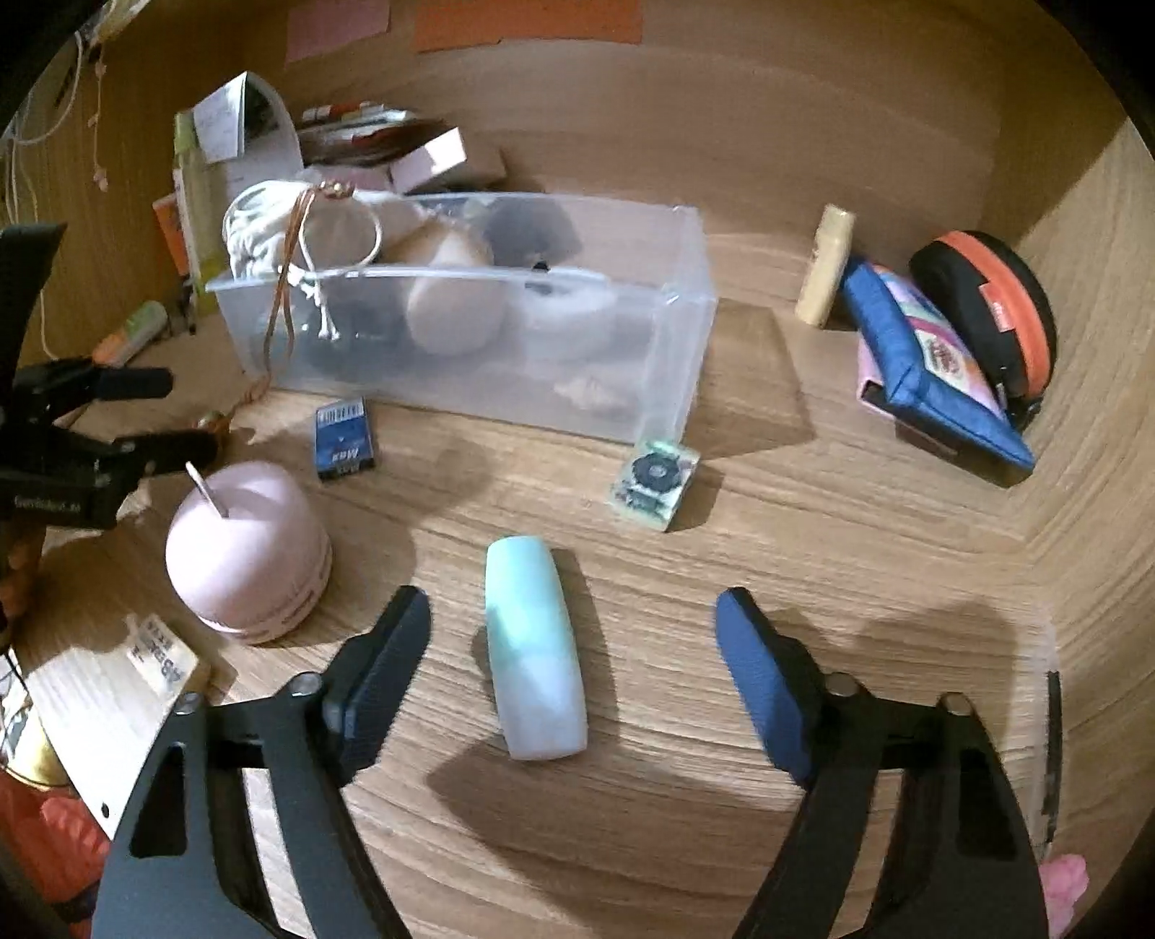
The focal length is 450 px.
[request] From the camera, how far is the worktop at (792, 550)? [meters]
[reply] Roughly 0.162 meters
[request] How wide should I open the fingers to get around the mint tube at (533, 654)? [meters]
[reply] Roughly 0.025 meters
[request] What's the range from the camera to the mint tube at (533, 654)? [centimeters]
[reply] Roughly 11.7 centimeters
